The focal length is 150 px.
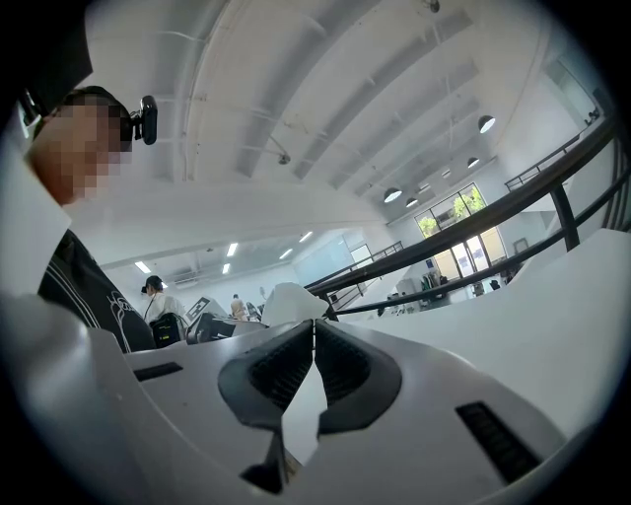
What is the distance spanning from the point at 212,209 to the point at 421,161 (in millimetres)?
6635

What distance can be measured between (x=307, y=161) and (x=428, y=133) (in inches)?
157.72

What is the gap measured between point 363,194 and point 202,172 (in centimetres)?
514.9

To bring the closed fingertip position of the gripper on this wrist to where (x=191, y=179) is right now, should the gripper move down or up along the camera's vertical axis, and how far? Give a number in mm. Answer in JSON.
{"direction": "up", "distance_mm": 1355}

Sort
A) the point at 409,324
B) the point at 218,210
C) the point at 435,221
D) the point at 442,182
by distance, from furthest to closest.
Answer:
the point at 435,221 → the point at 442,182 → the point at 218,210 → the point at 409,324

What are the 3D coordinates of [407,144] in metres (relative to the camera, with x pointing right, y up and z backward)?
(2.856, 3.324, -3.661)

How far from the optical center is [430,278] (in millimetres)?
5648

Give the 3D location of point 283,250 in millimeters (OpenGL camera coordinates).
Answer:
(-1390, 21, -6194)

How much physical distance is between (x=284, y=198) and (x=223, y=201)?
144.3cm

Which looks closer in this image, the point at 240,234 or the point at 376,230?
the point at 240,234

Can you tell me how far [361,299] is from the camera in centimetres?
380.4

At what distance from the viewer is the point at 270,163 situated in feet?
9.89

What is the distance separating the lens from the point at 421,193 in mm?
5379

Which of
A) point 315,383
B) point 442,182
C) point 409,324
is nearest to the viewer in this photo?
point 315,383

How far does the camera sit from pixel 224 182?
2.63m

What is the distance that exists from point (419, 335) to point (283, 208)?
3.50m

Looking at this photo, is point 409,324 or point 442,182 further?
point 442,182

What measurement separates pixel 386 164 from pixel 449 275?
5454mm

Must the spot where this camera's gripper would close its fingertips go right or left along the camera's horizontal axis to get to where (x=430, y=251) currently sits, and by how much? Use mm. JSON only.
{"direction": "right", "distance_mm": 497}

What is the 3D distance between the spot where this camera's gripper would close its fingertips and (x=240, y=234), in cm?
297.1

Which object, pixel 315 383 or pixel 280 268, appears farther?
pixel 280 268

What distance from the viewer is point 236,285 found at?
5667 mm

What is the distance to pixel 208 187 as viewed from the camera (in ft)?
7.88

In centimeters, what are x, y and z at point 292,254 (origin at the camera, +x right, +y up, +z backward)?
(-102.8, -18.9, -629.5)

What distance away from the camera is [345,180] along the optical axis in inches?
179.69

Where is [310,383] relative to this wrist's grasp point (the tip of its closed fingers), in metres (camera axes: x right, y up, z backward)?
(-0.015, -0.403, -0.307)

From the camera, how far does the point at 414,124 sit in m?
2.92
